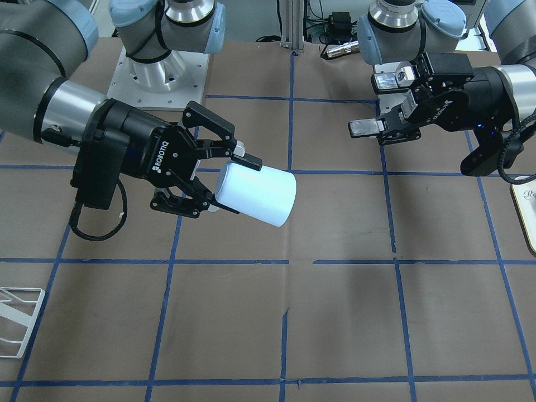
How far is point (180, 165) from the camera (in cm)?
45.8
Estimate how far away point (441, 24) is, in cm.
91.3
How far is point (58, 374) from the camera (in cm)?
71.8
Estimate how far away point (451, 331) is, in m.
0.793
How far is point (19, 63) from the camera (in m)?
0.390
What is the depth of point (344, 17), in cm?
227.0
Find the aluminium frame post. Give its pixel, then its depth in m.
(292, 11), 1.094 m
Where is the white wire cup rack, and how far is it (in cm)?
(19, 306), 77.3 cm
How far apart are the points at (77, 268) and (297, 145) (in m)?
0.570
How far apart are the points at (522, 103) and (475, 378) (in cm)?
54.1
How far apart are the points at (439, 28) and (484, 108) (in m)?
0.567
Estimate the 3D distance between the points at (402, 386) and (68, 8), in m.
0.787
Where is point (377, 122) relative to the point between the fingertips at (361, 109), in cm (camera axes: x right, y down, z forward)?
2.6, 0.4, 5.2
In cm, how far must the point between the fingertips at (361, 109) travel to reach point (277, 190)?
14.0
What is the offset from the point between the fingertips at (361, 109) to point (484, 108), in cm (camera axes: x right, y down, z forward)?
14.3, -0.3, 0.6
